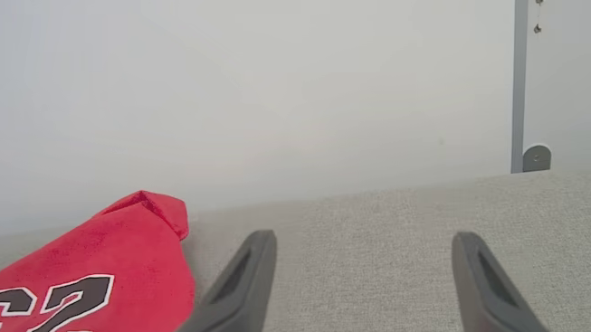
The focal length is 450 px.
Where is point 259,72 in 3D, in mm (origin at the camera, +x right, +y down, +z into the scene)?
(-45, -120, 592)

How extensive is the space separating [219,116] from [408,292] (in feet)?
1.29

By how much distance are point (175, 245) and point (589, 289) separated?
0.32 m

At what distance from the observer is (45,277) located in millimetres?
354

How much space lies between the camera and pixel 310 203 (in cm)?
47.0

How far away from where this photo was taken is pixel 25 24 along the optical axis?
0.59m

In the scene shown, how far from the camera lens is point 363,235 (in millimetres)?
392

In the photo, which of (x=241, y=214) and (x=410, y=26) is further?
(x=410, y=26)

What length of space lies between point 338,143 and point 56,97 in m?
0.38

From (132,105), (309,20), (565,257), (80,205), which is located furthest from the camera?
(80,205)

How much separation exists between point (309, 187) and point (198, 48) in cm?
24.4

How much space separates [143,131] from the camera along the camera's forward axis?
65.1cm

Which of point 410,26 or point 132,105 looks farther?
point 132,105

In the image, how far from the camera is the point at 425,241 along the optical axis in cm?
36.3

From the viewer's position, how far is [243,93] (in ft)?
2.00

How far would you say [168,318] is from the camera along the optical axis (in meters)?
0.32

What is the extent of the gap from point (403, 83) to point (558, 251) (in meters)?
0.32

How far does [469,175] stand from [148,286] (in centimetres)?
46.6

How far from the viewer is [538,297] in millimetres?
287

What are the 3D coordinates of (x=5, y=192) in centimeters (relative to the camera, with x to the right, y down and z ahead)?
(-42.8, 3.9, 72.5)

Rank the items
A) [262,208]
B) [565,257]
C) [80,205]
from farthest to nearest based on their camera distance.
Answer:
[80,205] > [262,208] > [565,257]

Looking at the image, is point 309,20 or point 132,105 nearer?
point 309,20

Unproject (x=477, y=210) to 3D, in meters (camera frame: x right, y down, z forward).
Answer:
(0.164, 0.041, 0.390)
